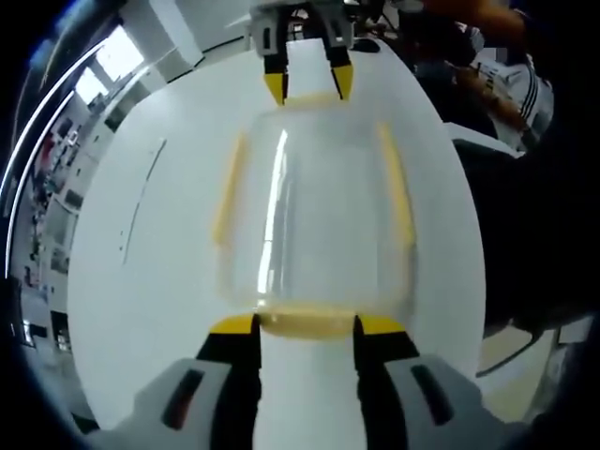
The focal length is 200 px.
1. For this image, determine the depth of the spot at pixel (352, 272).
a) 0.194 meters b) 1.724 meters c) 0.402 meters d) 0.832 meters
a)
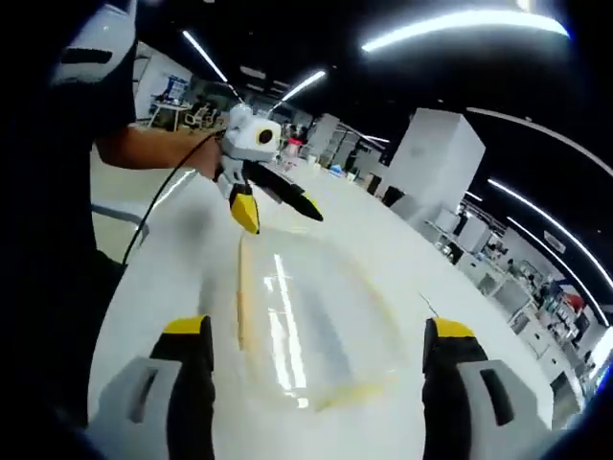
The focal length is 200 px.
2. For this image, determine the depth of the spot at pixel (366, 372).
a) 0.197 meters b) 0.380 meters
a)
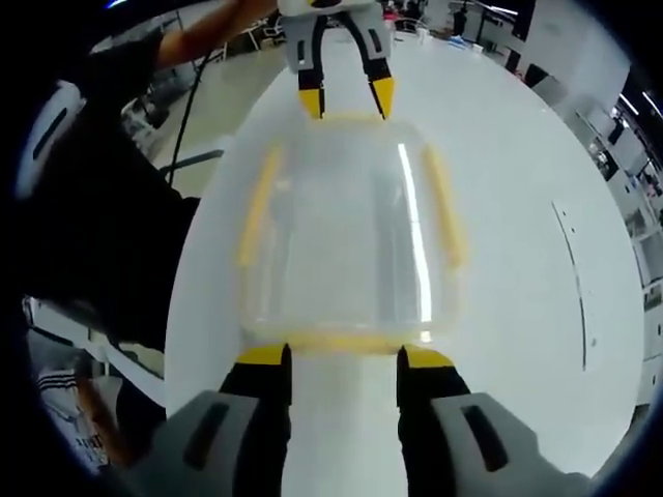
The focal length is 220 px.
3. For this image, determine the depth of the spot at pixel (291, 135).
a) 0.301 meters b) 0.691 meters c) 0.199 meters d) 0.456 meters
a)
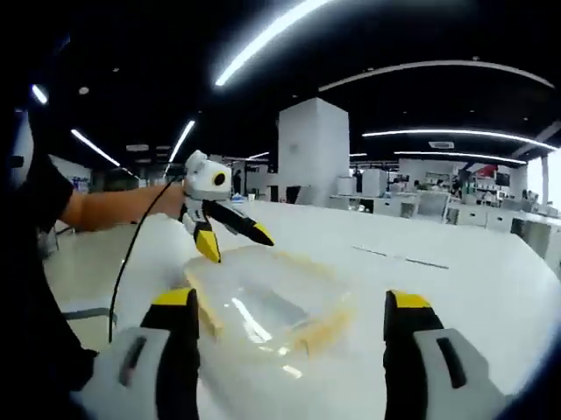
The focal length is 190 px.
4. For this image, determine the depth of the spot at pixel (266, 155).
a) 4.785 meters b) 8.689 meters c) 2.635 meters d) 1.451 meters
a)
